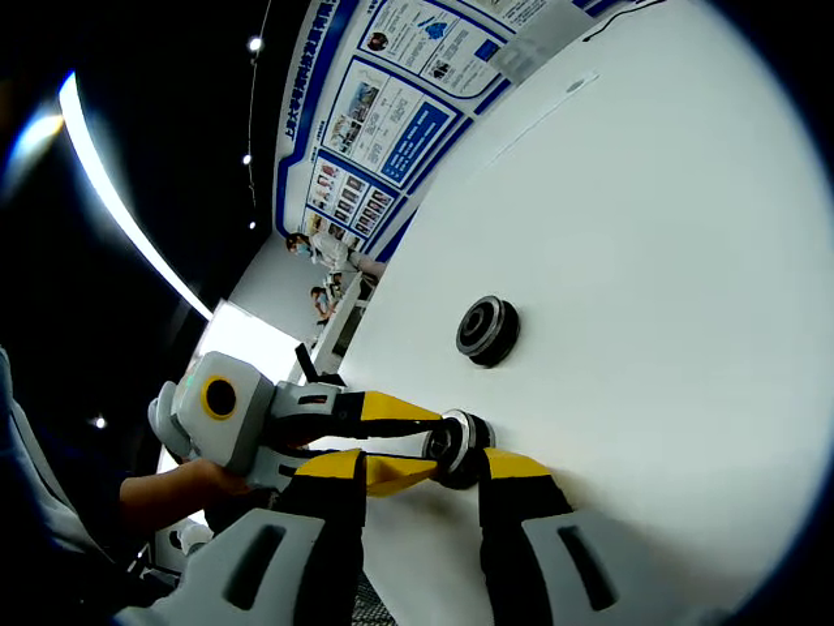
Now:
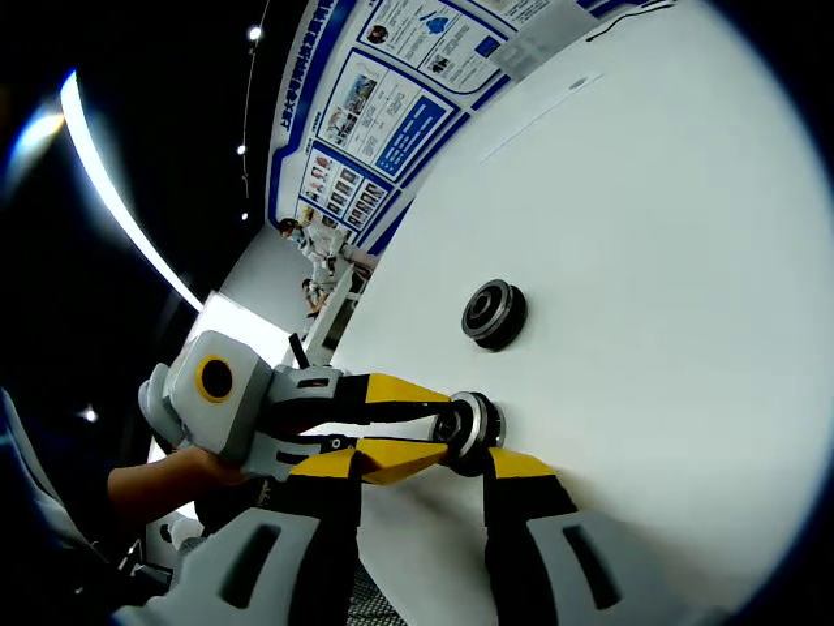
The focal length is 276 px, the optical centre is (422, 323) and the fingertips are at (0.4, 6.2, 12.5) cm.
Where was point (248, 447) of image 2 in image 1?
[252, 461]
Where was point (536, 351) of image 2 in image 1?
[528, 365]
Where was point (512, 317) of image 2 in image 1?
[505, 333]
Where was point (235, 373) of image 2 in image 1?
[238, 392]
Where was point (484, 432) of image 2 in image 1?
[473, 447]
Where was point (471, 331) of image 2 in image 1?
[464, 348]
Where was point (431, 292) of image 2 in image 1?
[430, 307]
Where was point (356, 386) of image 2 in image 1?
[352, 403]
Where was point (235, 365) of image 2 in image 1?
[238, 384]
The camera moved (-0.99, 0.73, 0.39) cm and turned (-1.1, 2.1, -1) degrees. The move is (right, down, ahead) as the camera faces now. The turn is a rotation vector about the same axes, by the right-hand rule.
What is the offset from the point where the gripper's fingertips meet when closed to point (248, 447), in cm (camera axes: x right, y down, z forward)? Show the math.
In image 1: (252, 461)
Lens distortion: too large to triangulate
Estimated depth ≈ 13.5 cm
Right of the camera ≈ -10.9 cm
Down from the camera ≈ 7.8 cm
Offset = (right, down, depth) - fingertips = (-10.9, 7.8, 13.5) - (0.4, 6.2, 12.5) = (-11.3, 1.6, 1.0) cm
Would closing now pinch that exact spot? no
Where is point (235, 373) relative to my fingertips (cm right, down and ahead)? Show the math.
In image 1: (238, 392)
Lens distortion: too large to triangulate
Estimated depth ≈ 13.5 cm
Right of the camera ≈ -11.1 cm
Down from the camera ≈ 3.0 cm
Offset = (right, down, depth) - fingertips = (-11.1, 3.0, 13.5) - (0.4, 6.2, 12.5) = (-11.5, -3.2, 1.0) cm
Would closing now pinch that exact spot? no
